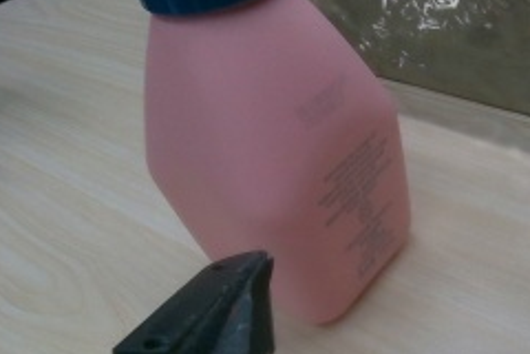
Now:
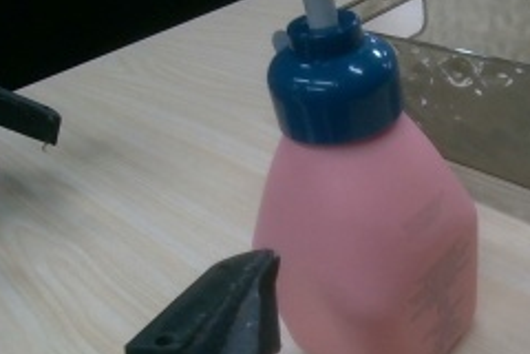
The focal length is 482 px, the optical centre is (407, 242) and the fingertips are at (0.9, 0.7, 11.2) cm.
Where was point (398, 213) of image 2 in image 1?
[291, 97]
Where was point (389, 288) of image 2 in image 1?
[292, 186]
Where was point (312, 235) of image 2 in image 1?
[196, 129]
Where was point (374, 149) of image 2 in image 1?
[253, 18]
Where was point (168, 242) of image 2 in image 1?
[87, 185]
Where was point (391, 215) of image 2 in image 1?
[283, 99]
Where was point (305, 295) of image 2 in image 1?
[200, 202]
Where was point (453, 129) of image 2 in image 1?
[386, 46]
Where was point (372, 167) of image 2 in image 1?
[252, 40]
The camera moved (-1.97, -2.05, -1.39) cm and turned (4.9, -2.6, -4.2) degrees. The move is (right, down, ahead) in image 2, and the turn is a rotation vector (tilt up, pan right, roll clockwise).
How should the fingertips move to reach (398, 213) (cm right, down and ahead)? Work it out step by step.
Same point in image 1: (291, 97)
Lens distortion: small
Without the rotation = (291, 97) rotated by (-4.9, 2.6, 4.2) degrees = (325, 135)
Shift in y = 135 − 213 = -78 px
Pixels from centre = 135 − 242 = -107 px
Depth = (focal length × move down − pixels from centre × move ahead) / shift = (482 × (-2.05) − (-107) × (-1.39)) / (-78) = (-988.1 − 148.73) / (-78) = -1136.83 / (-78) = 14.6 cm
Right of the camera = (x − centre x) × depth / focal length = (398 − 407) × 14.6 / 482 = -0.3 cm
Down from the camera = (y − centre y) × depth / focal length = (213 − 242) × 14.6 / 482 = -0.9 cm
Offset = (right, down, depth) − fingertips = (-0.3, -0.9, 14.6) − (0.9, 0.7, 11.2) = (-1.2, -1.6, 3.4) cm
If I closed now, would that point be between the fingertips? no
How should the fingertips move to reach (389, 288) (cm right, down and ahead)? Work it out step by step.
Same point in image 1: (292, 186)
Lens distortion: small
Without the rotation = (292, 186) rotated by (-4.9, 2.6, 4.2) degrees = (318, 220)
Shift in x = 318 − 389 = -71 px
Pixels from centre = 318 − 407 = -89 px
Depth = (focal length × move right − pixels from centre × move ahead) / shift = (482 × (-1.97) − (-89) × (-1.39)) / (-71) = (-949.54 − 123.71) / (-71) = -1073.25 / (-71) = 15.1 cm
Right of the camera = (x − centre x) × depth / focal length = (389 − 407) × 15.1 / 482 = -0.6 cm
Down from the camera = (y − centre y) × depth / focal length = (288 − 242) × 15.1 / 482 = 1.4 cm
Offset = (right, down, depth) − fingertips = (-0.6, 1.4, 15.1) − (0.9, 0.7, 11.2) = (-1.5, 0.7, 3.9) cm
If I closed now, would that point be between the fingertips? no
